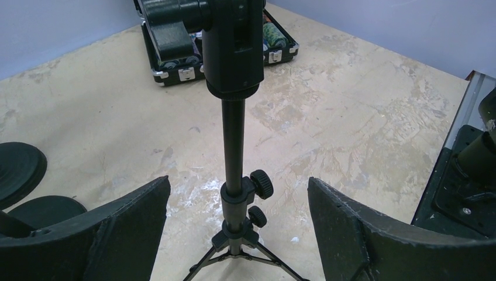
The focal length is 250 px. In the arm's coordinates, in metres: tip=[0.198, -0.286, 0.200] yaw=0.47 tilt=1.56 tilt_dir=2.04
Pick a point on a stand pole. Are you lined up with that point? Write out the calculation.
Stand pole: pixel (234, 141)
Going straight down, the gripper lands at: (238, 183)
Offset right in the image ≈ -0.002 m
Offset up in the image ≈ 0.002 m
Image right, in the arm's axes = (cos(yaw), sin(yaw)) = (cos(0.47), sin(0.47)) = (0.892, 0.453)
Image up, in the arm's axes = (-sin(yaw), cos(yaw)) = (-0.453, 0.892)
Move = offset right × image right + offset up × image up = -0.002 × (0.892, 0.453) + 0.002 × (-0.453, 0.892) = (-0.003, 0.001) m
Goal = tip + move = (0.198, -0.286) + (-0.003, 0.001) = (0.195, -0.285) m
Distance to move = √((-0.003)² + 0.001²) = 0.003 m
Lined up (within 0.02 m)? 0.003 < 0.02, so yes
